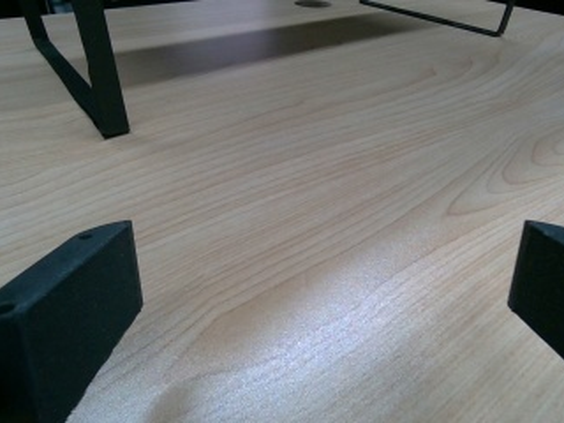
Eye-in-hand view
Find a rack leg. Give the pixel, then the depth in m.
Answer: (101, 80), 0.254 m
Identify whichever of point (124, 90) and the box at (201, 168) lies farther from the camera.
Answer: No box in view, so I can't say.
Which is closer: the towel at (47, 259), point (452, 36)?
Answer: I don't see any towel in this image.
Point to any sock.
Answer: I don't see the sock anywhere in the frame.
